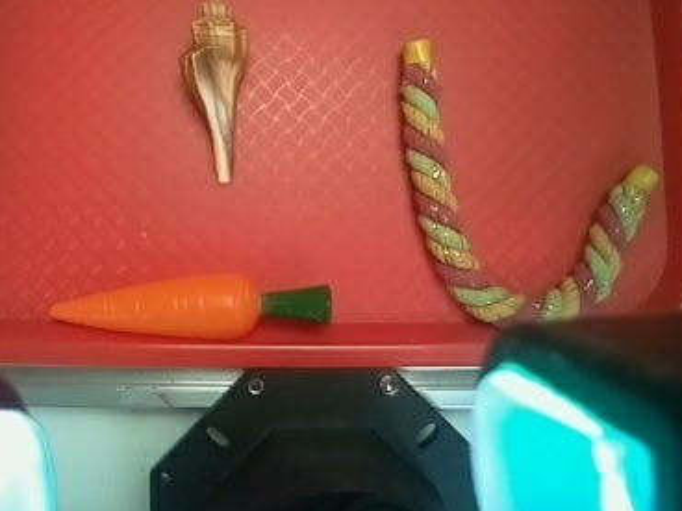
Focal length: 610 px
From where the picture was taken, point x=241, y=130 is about 28.4 cm away.
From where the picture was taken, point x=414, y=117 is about 28.7 cm away.
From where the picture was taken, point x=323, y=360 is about 27.5 cm away.
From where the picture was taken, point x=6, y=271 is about 26.9 cm away.
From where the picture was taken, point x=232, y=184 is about 28.3 cm away.
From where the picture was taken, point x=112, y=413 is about 27.9 cm away.
